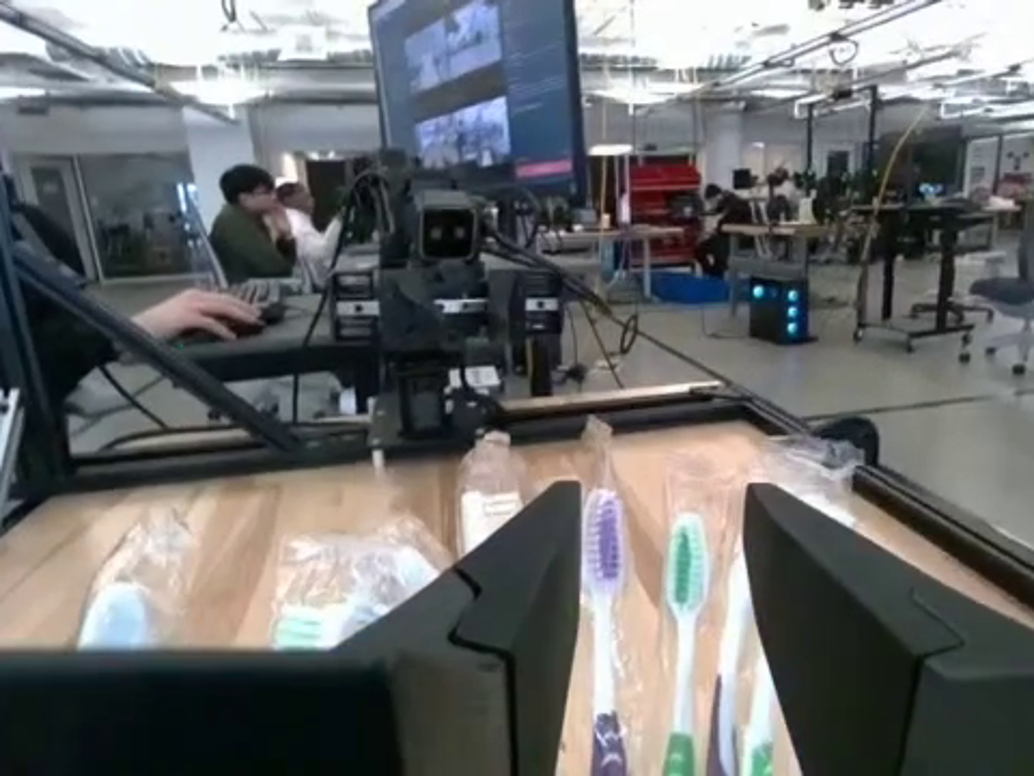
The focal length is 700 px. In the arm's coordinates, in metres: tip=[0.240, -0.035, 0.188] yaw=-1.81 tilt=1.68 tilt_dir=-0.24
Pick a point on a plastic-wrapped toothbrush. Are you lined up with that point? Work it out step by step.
Plastic-wrapped toothbrush: at (722, 693)
Where the gripper would land if lowered vertically: below the image
Offset right in the image ≈ 0.021 m
Offset up in the image ≈ 0.066 m
Image right, in the arm's axes = (cos(yaw), sin(yaw)) = (cos(-1.81), sin(-1.81)) = (-0.237, -0.972)
Image up, in the arm's axes = (-sin(yaw), cos(yaw)) = (0.972, -0.237)
Move = offset right × image right + offset up × image up = 0.021 × (-0.237, -0.972) + 0.066 × (0.972, -0.237) = (0.059, -0.036) m
Target = tip + move = (0.240, -0.035) + (0.059, -0.036) = (0.299, -0.071) m
Length of the move = √(0.059² + (-0.036)²) = 0.069 m
Lined up (within 0.02 m)? 0.069 ≥ 0.02, so no
